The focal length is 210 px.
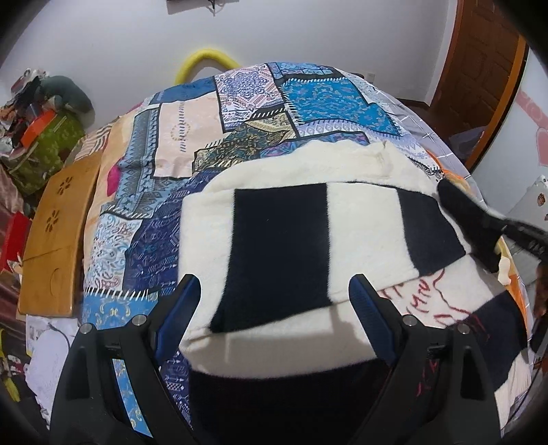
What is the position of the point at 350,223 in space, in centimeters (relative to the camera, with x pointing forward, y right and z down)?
(20.9, 7.8, 0.3)

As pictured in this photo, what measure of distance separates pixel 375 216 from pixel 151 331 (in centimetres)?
22.5

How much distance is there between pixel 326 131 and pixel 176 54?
1.22 m

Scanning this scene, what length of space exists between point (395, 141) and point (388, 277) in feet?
1.17

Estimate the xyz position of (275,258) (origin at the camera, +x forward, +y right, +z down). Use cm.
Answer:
(19.5, 0.1, 3.5)

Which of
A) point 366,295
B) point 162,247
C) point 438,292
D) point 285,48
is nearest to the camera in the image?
point 366,295

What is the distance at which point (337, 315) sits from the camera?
0.515 feet

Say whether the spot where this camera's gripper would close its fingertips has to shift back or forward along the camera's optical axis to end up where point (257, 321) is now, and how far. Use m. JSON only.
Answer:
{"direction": "forward", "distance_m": 0.033}

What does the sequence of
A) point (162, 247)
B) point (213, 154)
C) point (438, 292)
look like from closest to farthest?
point (438, 292)
point (162, 247)
point (213, 154)

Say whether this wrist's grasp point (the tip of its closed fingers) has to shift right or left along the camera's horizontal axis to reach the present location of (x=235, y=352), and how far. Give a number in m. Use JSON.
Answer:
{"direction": "left", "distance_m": 0.032}

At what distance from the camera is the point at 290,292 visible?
0.17 meters

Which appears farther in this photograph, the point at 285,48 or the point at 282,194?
the point at 285,48

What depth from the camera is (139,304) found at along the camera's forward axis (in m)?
0.22

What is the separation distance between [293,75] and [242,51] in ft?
2.81

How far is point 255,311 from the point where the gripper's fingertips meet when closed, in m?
0.06

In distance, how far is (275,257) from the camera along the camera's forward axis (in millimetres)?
196

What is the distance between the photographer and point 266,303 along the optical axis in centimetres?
17.2

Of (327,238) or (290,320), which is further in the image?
(327,238)

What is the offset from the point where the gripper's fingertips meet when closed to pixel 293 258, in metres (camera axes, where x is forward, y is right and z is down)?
(0.062, 0.017, 0.000)

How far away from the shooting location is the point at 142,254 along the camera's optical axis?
0.850ft

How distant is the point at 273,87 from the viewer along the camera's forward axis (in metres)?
0.50

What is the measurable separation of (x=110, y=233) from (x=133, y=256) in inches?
2.72

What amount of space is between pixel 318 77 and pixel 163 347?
677 millimetres

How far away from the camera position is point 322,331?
0.15 meters

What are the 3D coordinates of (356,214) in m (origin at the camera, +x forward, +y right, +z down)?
(0.215, 0.088, -0.008)

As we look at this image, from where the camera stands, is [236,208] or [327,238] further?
[236,208]

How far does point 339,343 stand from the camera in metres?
0.14
